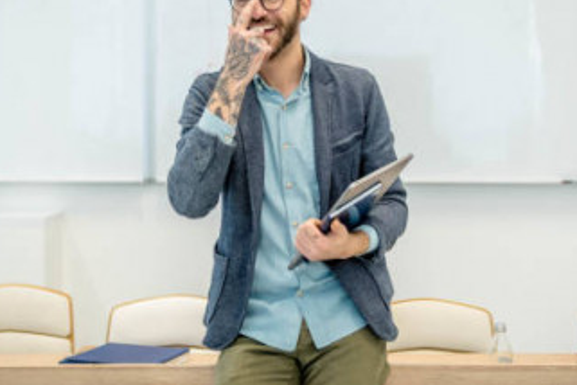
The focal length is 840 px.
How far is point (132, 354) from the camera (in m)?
2.135
